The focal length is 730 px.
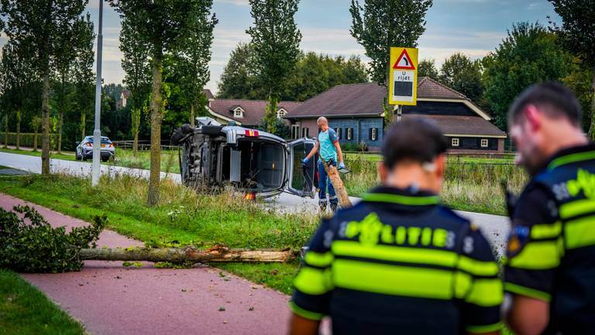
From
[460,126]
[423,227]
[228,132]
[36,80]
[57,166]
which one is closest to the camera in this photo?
[423,227]

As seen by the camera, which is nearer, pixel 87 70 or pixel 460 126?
pixel 87 70

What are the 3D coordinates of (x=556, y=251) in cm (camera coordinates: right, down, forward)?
(80, 26, 228)

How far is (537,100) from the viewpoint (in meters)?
2.40

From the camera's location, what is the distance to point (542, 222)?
89.7 inches

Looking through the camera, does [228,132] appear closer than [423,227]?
No

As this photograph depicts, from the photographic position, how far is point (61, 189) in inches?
826

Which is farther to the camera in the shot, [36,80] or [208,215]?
[36,80]

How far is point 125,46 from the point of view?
3972cm

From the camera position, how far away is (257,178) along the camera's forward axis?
18141mm

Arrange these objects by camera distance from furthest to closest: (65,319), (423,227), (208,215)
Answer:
(208,215) → (65,319) → (423,227)

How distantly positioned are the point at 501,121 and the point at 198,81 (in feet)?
123

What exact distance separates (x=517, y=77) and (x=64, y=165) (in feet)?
150

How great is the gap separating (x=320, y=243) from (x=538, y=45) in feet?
239

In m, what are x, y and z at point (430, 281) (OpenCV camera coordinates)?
(0.41, 0.35, 2.24)

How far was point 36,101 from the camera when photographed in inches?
2146

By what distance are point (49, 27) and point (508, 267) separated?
24.7 m

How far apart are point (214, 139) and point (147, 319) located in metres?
10.3

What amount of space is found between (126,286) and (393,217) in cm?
648

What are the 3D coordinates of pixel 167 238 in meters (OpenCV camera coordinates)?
(-2.05, 1.12, 11.61)

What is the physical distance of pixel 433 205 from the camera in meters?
2.32

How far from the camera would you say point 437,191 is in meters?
2.38

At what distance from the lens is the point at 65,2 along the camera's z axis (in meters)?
25.1
